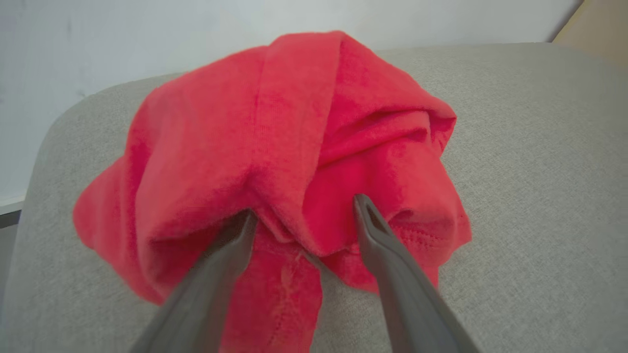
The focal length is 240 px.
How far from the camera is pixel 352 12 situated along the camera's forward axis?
399 mm

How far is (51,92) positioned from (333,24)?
0.455 m

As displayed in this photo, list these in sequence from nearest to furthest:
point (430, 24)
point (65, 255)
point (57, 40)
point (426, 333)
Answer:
point (426, 333) < point (65, 255) < point (57, 40) < point (430, 24)

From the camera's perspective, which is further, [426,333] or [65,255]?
[65,255]

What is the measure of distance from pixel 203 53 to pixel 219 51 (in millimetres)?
25

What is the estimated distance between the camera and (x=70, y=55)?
30.8 centimetres

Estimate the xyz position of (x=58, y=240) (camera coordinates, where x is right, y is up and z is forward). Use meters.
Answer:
(-0.144, -0.026, 0.127)

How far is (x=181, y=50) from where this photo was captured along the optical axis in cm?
35.7

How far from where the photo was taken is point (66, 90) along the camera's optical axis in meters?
0.339

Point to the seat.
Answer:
(530, 147)

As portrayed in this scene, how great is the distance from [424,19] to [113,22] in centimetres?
51.9

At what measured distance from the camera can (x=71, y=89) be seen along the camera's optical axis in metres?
0.340

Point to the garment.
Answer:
(274, 122)

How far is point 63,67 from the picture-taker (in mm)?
316

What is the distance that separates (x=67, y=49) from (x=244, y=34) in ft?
0.793

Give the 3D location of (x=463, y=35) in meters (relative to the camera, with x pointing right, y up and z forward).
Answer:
(0.335, 0.355, 0.510)

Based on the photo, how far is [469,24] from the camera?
1.613ft

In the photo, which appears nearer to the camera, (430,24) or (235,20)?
(235,20)

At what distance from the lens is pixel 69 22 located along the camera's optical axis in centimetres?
28.0
